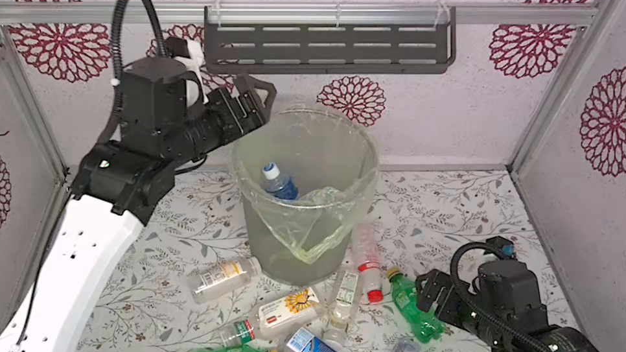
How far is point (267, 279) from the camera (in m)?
1.021
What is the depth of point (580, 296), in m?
1.046
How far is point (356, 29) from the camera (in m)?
0.963
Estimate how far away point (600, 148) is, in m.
0.983
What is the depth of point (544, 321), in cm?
58.8
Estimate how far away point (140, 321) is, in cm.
96.5
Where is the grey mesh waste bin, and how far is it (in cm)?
(266, 257), 100.1 cm
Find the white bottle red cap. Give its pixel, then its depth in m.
(366, 235), 1.039 m
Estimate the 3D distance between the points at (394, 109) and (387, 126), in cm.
4.8
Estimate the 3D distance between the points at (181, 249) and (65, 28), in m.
0.518
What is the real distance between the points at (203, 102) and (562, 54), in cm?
86.4
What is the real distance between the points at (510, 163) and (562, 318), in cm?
45.3
